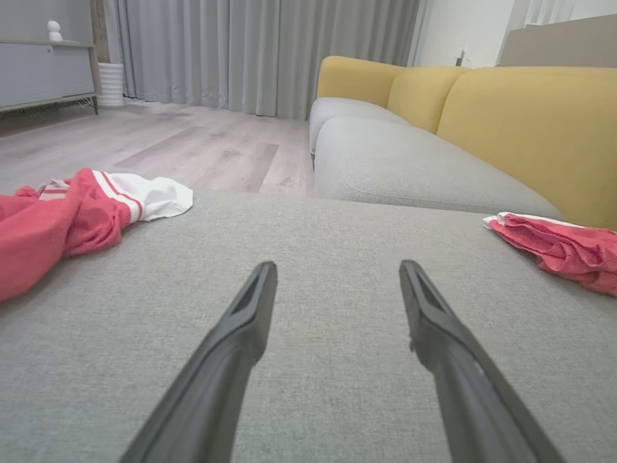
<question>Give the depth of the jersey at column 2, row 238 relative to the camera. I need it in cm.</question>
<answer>22.2 cm.</answer>
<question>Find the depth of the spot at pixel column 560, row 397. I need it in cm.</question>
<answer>18.9 cm.</answer>
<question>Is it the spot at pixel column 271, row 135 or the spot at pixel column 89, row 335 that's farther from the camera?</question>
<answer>The spot at pixel column 271, row 135.</answer>
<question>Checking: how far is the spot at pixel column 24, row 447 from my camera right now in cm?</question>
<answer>15.3 cm.</answer>
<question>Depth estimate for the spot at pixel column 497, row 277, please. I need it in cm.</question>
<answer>30.0 cm.</answer>
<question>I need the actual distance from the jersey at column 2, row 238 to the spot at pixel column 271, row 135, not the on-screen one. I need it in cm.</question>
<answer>261.9 cm.</answer>
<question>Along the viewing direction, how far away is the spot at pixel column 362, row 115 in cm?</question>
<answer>169.6 cm.</answer>
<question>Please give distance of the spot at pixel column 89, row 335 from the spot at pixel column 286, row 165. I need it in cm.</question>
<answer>180.7 cm.</answer>
